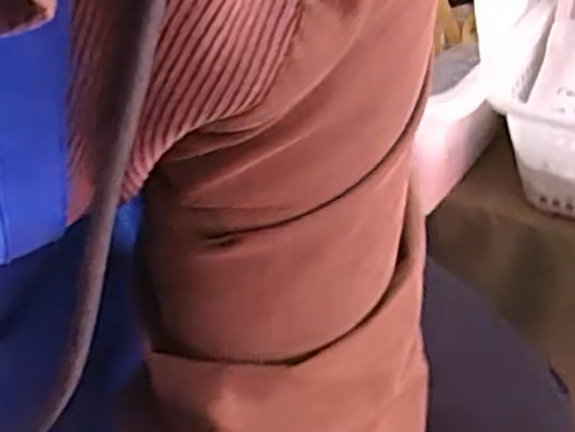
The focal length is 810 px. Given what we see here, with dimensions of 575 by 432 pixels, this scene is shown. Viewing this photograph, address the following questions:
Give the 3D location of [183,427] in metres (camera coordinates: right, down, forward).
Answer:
(-0.035, 0.072, 0.283)

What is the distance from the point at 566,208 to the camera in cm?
60.8

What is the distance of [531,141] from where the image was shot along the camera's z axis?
594 millimetres

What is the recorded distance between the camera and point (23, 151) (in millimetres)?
223

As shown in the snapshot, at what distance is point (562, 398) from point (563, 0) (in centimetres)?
34.5

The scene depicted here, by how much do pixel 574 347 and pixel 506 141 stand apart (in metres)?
0.17

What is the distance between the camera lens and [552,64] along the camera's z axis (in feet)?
2.02

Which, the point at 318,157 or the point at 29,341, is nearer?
the point at 318,157

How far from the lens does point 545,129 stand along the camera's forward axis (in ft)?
1.89

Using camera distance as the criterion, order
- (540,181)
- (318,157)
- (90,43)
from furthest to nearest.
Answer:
(540,181), (318,157), (90,43)

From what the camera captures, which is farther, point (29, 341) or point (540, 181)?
point (540, 181)

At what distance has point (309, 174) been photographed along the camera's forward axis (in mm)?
233

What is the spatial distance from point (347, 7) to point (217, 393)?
0.465ft

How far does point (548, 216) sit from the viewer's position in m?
0.62

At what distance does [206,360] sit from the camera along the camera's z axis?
27.6cm

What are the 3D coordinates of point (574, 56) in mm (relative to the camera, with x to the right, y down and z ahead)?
(222, -124, 604)

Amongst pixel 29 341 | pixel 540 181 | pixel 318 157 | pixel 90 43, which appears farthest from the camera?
pixel 540 181

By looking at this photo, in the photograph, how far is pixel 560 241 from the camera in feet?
2.04

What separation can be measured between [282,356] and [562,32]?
464mm

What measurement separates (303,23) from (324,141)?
0.05m

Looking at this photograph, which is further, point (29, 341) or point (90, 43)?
point (29, 341)

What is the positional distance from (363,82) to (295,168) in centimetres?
3.1

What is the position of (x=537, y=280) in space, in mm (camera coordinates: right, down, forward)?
(203, 53, 637)
